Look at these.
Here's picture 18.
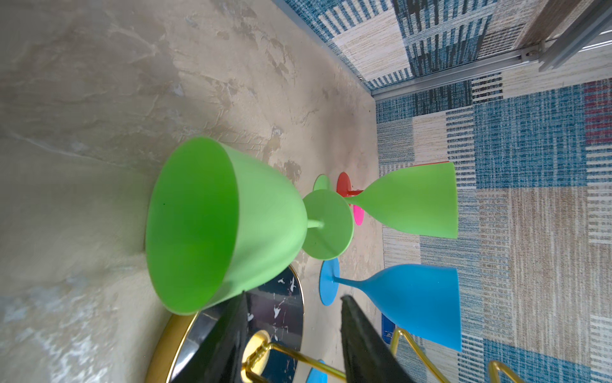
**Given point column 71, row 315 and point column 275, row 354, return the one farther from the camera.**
Point column 275, row 354.

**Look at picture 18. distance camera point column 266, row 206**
About 10.7 cm.

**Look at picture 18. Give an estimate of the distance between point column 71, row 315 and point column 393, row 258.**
About 79.6 cm.

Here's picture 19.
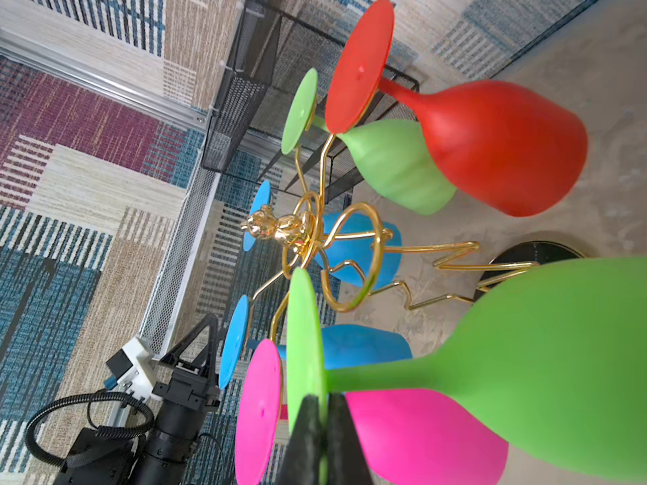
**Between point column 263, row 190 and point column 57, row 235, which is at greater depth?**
Point column 57, row 235.

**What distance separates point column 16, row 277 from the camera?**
About 62.1 cm.

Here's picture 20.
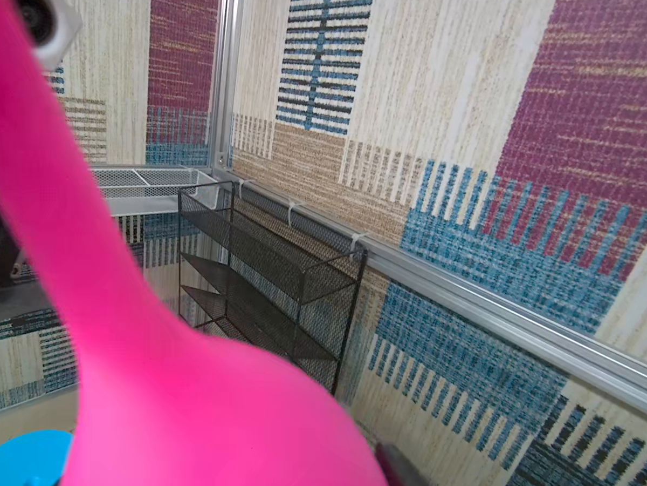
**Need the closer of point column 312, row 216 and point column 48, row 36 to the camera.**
Point column 48, row 36.

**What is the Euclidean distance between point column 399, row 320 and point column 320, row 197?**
About 21.5 cm.

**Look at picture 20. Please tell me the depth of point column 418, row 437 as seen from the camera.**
About 56.4 cm.

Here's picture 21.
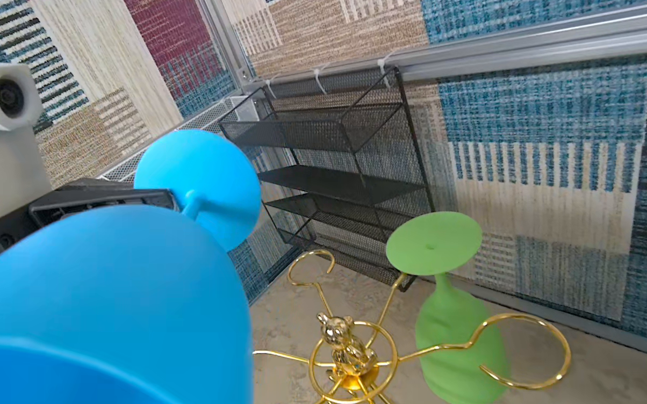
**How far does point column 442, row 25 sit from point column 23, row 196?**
About 47.9 cm.

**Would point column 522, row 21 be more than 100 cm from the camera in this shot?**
Nope.

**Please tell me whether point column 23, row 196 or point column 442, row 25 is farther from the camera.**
Point column 442, row 25.

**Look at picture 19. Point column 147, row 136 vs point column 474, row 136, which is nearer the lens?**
Point column 474, row 136.

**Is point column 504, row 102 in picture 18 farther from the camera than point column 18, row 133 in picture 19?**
Nope.

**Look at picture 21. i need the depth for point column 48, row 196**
About 19.8 cm.

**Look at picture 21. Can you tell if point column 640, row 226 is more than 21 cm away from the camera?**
Yep.

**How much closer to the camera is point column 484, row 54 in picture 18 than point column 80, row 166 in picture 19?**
16.6 cm.

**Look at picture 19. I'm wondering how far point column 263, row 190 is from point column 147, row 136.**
About 54.5 cm.

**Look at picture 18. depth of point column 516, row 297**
About 56.5 cm.

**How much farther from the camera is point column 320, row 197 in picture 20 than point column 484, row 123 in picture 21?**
8.3 cm.

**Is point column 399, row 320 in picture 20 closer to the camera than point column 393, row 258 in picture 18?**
Yep.

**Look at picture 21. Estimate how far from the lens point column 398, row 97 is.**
About 53.0 cm.

